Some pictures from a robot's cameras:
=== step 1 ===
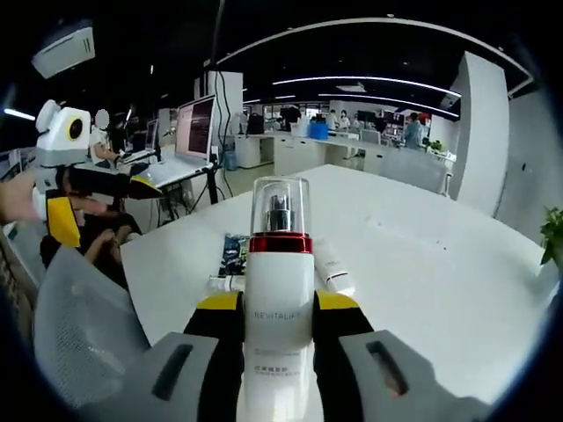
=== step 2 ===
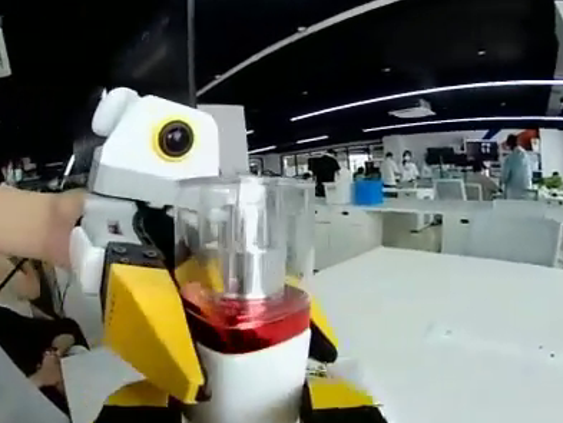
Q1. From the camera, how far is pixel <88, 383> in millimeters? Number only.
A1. 364

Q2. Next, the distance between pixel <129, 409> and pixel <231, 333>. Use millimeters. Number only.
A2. 40

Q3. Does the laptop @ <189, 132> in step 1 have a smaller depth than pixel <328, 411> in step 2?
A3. no

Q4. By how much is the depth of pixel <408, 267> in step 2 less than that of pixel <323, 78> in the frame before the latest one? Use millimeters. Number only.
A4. 3063

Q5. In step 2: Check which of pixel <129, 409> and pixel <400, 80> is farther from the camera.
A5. pixel <400, 80>

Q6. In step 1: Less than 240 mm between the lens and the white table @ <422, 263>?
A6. no

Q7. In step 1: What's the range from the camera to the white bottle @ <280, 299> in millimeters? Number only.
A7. 86

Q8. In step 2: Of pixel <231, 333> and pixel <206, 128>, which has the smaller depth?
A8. pixel <231, 333>

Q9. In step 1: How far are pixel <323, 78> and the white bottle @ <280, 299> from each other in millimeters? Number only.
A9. 5393

